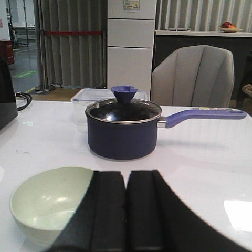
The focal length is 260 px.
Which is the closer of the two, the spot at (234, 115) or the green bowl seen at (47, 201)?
The green bowl seen at (47, 201)
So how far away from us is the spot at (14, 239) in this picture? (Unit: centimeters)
About 34.5 centimeters
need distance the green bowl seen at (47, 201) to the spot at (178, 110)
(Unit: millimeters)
About 576 millimeters
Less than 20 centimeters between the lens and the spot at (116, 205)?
Yep
